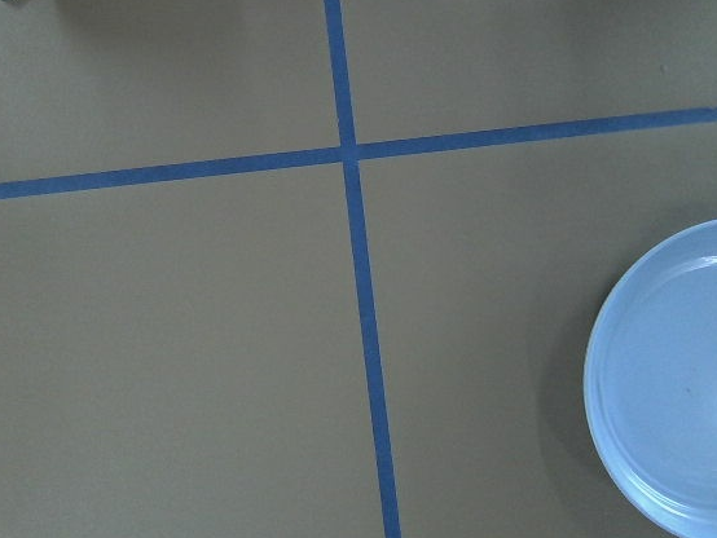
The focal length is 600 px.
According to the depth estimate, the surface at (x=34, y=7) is 36 cm from the camera.
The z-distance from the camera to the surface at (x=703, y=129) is 39 cm.
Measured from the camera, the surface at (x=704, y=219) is 39 cm away.
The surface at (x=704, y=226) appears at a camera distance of 36 cm.
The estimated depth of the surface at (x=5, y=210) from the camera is 36 cm.
